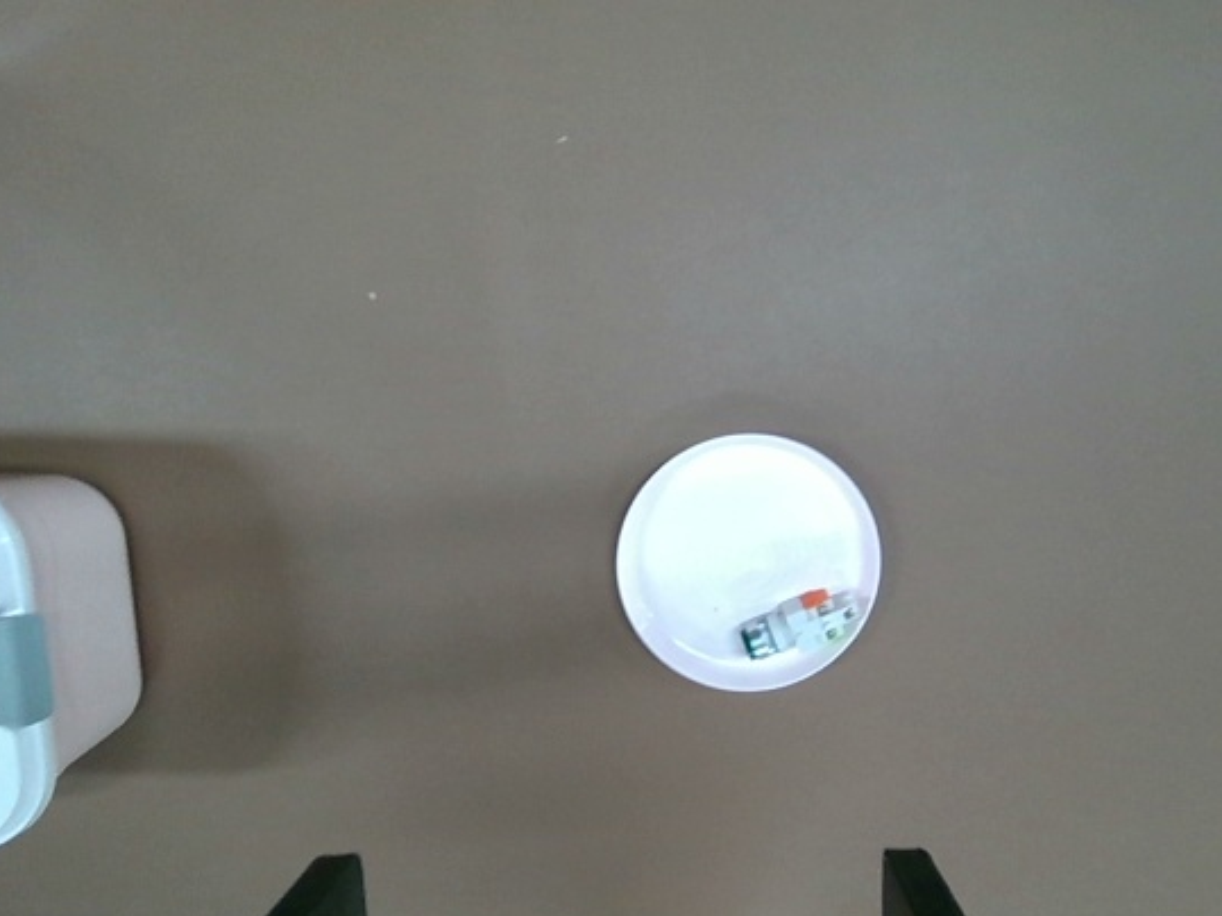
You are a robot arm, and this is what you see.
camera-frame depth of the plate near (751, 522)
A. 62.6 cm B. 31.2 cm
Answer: A
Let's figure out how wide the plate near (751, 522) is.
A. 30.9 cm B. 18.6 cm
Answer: B
